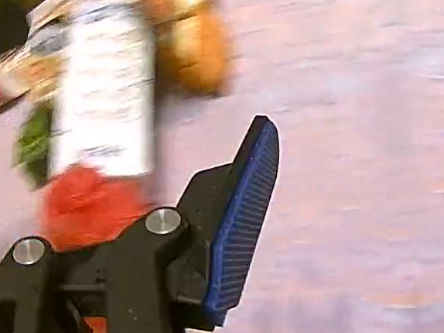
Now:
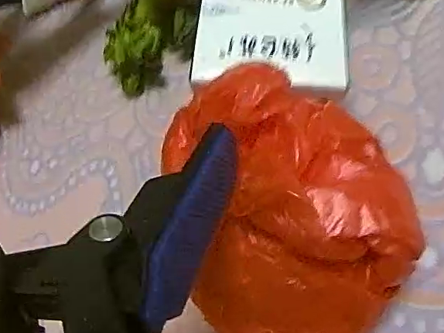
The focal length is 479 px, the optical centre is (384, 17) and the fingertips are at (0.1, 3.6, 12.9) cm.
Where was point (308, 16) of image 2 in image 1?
[125, 127]
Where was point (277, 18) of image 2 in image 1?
[105, 131]
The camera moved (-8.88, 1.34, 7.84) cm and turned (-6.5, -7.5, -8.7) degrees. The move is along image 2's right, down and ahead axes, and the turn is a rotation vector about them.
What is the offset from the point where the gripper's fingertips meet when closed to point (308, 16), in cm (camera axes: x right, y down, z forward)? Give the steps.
In image 1: (125, 127)
Lens distortion: too large to triangulate
Depth by eye ≈ 17.2 cm
Right of the camera = (x - centre x) · depth / focal length = (308 - 384) · 17.2 / 479 = -2.7 cm
Down from the camera = (y - centre y) · depth / focal length = (16 - 17) · 17.2 / 479 = 0.0 cm
Offset = (right, down, depth) - fingertips = (-2.7, 0.0, 17.2) - (0.1, 3.6, 12.9) = (-2.8, -3.6, 4.3) cm
Between the fingers? no
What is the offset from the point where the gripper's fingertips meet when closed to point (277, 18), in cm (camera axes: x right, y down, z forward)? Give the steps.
In image 1: (105, 131)
Lens distortion: too large to triangulate
Depth by eye ≈ 16.8 cm
Right of the camera = (x - centre x) · depth / focal length = (277 - 384) · 16.8 / 479 = -3.8 cm
Down from the camera = (y - centre y) · depth / focal length = (18 - 17) · 16.8 / 479 = 0.0 cm
Offset = (right, down, depth) - fingertips = (-3.8, 0.0, 16.8) - (0.1, 3.6, 12.9) = (-3.9, -3.6, 3.9) cm
Between the fingers? no
